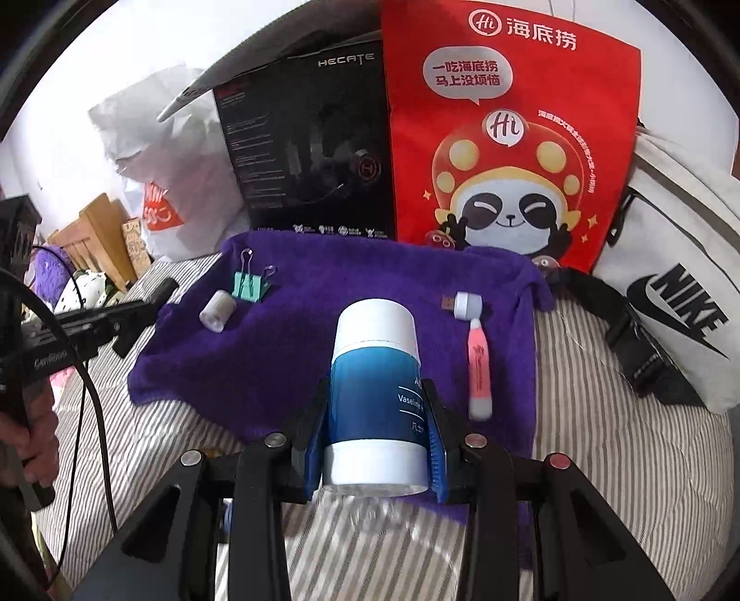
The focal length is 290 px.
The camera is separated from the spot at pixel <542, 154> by 18.5 cm.
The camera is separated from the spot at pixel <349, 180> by 28.2 cm.
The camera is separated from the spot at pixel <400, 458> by 7.6 cm.
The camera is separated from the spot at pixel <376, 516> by 14.9 cm.
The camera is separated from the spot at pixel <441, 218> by 26.2 cm.
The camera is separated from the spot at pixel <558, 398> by 18.7 cm.
